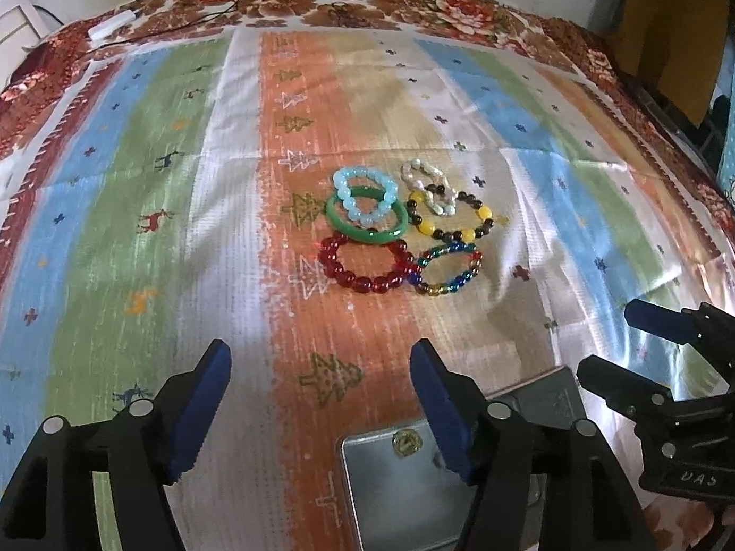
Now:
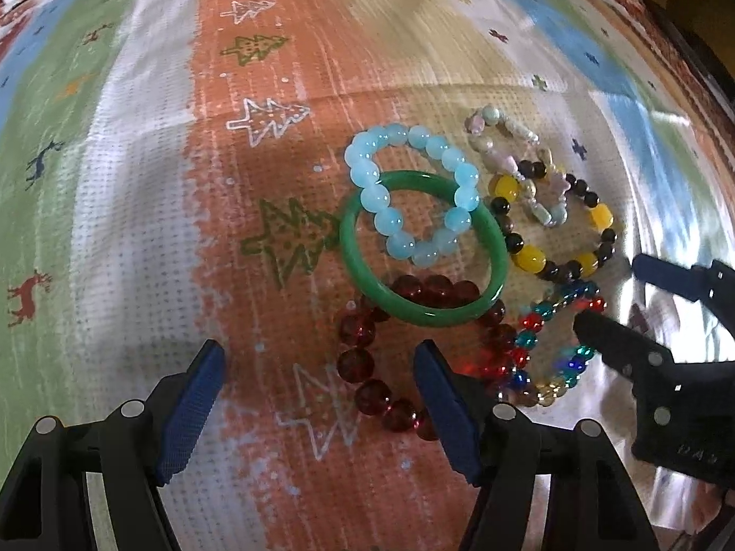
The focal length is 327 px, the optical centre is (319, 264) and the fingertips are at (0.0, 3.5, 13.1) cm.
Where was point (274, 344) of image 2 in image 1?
[292, 246]
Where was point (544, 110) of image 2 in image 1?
[457, 161]
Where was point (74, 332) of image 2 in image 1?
[187, 236]
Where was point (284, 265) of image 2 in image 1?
[300, 217]
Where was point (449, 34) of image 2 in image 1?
[405, 120]
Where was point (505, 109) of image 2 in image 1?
[427, 160]
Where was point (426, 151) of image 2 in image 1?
[374, 179]
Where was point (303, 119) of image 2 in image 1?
[316, 162]
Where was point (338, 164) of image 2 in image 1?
[330, 182]
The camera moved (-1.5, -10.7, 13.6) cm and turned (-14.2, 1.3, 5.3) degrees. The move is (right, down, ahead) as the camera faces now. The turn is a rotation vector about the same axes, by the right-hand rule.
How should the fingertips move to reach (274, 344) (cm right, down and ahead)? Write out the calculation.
Match in image 1: (292, 246)
Lens distortion: small
Without the rotation = (292, 246) rotated by (14.2, -1.3, -5.3) degrees = (278, 165)
Disparity in y = 165 - 344 = -179 px
Pixels from centre = 165 - 264 = -99 px
Depth = (focal length · move down - pixels from centre · move ahead) / disparity = (327 · (-10.7) - (-99) · 13.6) / (-179) = (-3498.9 - (-1346.4)) / (-179) = -2152.5 / (-179) = 12.0 cm
Right of the camera = (x - centre x) · depth / focal length = (274 - 319) · 12.0 / 327 = -1.7 cm
Down from the camera = (y - centre y) · depth / focal length = (344 - 264) · 12.0 / 327 = 2.9 cm
Offset = (right, down, depth) - fingertips = (-1.7, 2.9, 12.0) - (0.0, 3.5, 13.1) = (-1.7, -0.6, -1.1) cm
Would closing now pinch that exact spot? yes
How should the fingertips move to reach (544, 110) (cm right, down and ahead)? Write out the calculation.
Match in image 1: (457, 161)
Lens distortion: too large to triangulate
Depth ≈ 16.0 cm
Right of the camera ≈ 14.8 cm
Down from the camera ≈ -10.1 cm
Offset = (right, down, depth) - fingertips = (14.8, -10.1, 16.0) - (0.0, 3.5, 13.1) = (14.8, -13.6, 2.9) cm
Would closing now pinch that exact spot? no
